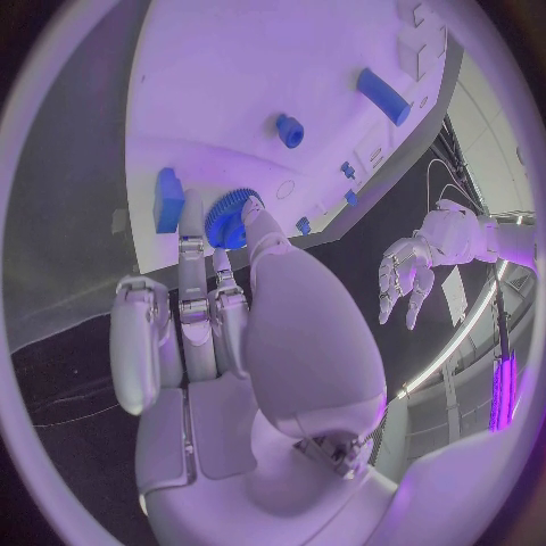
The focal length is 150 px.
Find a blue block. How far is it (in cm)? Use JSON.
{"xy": [170, 201], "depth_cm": 6.4}
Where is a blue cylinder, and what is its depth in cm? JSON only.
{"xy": [290, 131], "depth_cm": 6.8}
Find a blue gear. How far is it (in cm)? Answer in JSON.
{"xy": [224, 228], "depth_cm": 13.0}
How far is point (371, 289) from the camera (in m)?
0.841
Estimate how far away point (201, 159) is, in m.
0.081
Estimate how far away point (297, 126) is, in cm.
6.8
